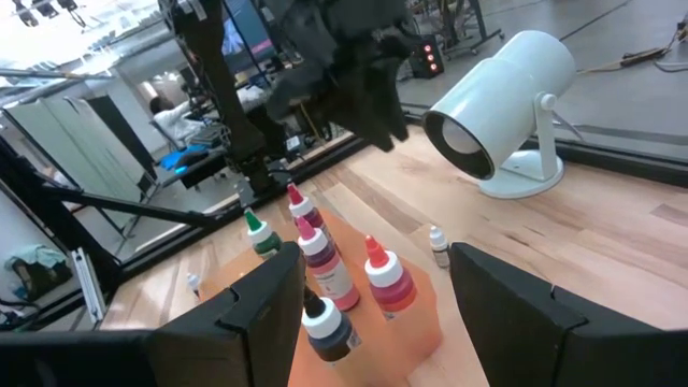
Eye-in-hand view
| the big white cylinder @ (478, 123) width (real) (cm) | 9.9 |
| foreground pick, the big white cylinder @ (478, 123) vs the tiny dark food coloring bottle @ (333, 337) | tiny dark food coloring bottle |
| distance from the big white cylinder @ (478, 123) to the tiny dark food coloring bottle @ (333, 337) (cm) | 25.3 |
